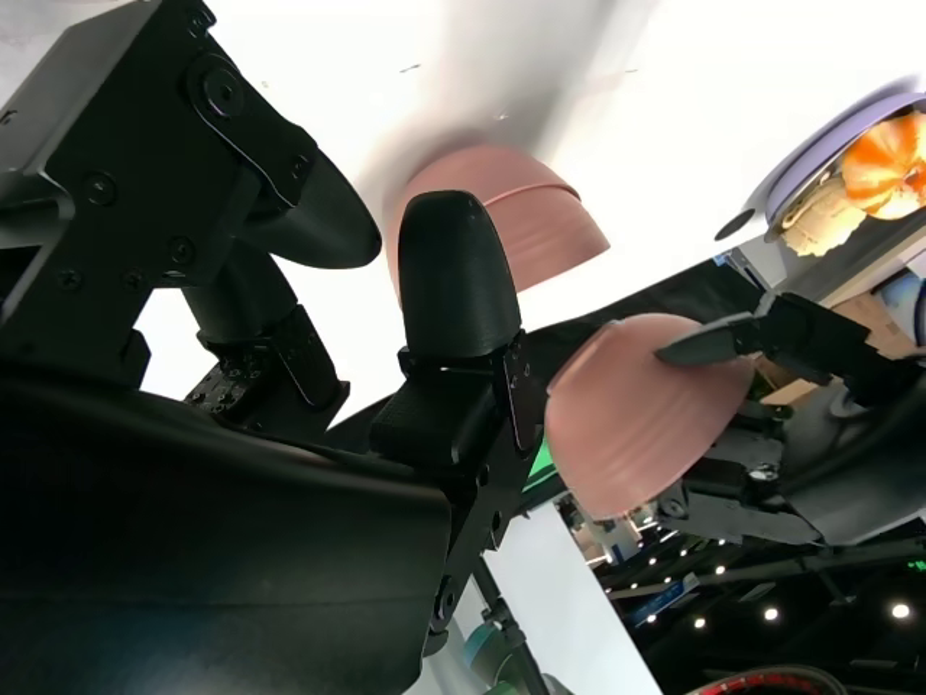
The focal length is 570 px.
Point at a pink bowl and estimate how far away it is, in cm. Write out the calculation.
Pixel: (631, 419)
Endpoints: (580, 348), (695, 463)
Size in pixels = √((695 − 580)² + (463 − 348)²) = 163 px
Actual size ≈ 8.3 cm
Depth = focal length × actual size ÷ size in pixels = 570 × 8.3 ÷ 163 = 29.0 cm
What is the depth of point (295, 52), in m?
0.22
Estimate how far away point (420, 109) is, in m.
0.28
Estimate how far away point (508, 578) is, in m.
1.93
